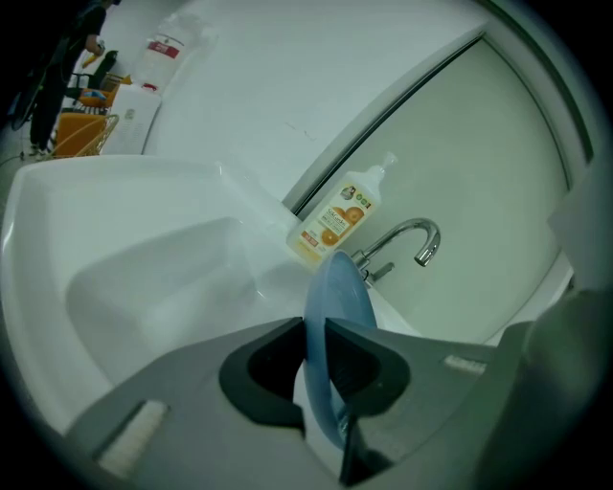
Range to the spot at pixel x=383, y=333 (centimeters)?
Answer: ~6.7 cm
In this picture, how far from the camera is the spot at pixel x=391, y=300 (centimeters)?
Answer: ~55.7 cm
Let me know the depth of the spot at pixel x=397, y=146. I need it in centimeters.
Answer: ~40.6 cm
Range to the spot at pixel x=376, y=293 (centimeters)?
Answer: ~42.8 cm
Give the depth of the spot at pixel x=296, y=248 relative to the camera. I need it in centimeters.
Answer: ~32.5 cm
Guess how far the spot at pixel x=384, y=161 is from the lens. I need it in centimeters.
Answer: ~26.0 cm
